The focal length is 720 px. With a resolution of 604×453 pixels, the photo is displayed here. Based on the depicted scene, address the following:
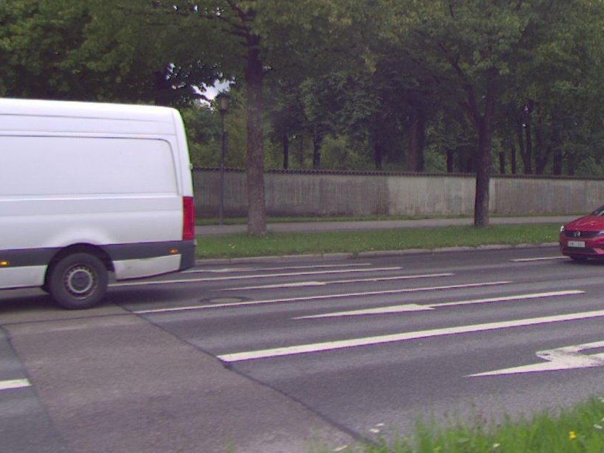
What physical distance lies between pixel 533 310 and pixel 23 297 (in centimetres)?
654

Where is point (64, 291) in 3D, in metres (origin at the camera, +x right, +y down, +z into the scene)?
(-3.49, 0.92, 11.02)

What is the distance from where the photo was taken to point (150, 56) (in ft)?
66.8

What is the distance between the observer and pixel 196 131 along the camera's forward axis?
1017 cm

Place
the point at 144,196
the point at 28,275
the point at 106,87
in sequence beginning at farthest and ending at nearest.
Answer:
the point at 106,87 > the point at 144,196 > the point at 28,275

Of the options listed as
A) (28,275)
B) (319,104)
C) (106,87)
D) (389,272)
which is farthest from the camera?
(319,104)

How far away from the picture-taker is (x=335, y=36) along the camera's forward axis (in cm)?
1714

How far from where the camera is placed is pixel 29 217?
9.11 metres

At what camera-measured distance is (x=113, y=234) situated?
9543 millimetres

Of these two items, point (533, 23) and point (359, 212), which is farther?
point (359, 212)

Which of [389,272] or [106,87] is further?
[106,87]

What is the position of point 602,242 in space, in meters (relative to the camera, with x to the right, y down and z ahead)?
(6.25, 0.34, 14.65)

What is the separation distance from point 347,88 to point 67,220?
29.8 m

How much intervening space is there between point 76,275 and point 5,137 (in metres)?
1.85

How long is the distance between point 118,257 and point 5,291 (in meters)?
1.44

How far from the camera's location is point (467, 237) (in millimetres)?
19443

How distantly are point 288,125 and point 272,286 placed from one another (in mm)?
44090

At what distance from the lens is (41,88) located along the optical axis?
27.0 m

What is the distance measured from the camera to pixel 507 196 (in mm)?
37837

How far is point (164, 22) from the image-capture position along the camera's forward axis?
17504mm

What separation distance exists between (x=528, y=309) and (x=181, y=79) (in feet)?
66.4

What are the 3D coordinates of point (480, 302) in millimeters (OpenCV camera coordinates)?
(2320, 937, 9292)

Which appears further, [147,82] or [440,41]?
[147,82]
